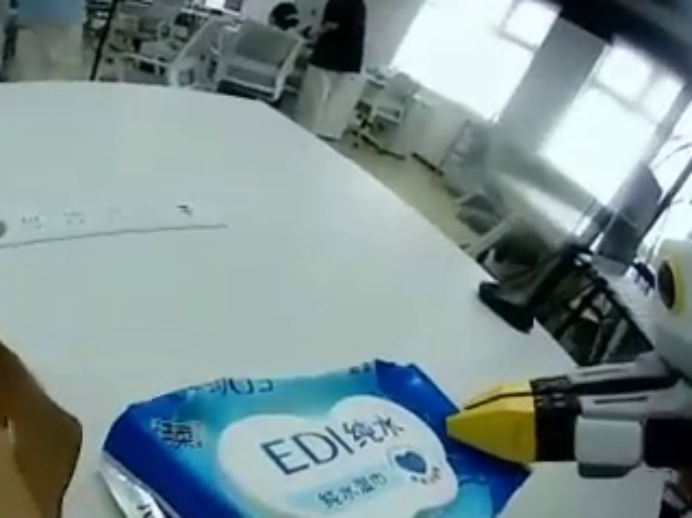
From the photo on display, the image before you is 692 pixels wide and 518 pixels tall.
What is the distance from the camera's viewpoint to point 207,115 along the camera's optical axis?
83.0 cm

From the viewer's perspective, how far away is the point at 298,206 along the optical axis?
2.015ft

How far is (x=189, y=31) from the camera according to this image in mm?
4045

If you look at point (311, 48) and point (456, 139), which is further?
point (456, 139)

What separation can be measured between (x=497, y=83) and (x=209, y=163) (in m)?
4.53

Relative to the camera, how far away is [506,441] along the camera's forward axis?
0.622 ft

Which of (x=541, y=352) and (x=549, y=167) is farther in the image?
(x=549, y=167)

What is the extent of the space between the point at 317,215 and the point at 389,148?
13.572 feet

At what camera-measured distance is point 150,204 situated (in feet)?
1.51

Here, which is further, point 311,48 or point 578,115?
point 578,115

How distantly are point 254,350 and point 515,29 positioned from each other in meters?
5.02

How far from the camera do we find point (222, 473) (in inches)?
5.25

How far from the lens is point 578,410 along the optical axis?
6.90 inches

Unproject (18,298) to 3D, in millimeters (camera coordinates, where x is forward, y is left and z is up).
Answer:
(275, 239, -15)

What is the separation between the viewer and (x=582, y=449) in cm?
16.7

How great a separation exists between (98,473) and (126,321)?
13.0 cm

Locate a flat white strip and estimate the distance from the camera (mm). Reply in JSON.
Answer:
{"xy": [77, 222], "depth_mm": 383}

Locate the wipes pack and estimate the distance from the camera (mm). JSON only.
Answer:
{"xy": [311, 475], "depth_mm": 147}

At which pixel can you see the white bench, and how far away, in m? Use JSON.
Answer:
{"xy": [168, 159], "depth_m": 0.583}

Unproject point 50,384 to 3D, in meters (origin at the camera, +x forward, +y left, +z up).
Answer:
(0.231, 0.181, -0.070)
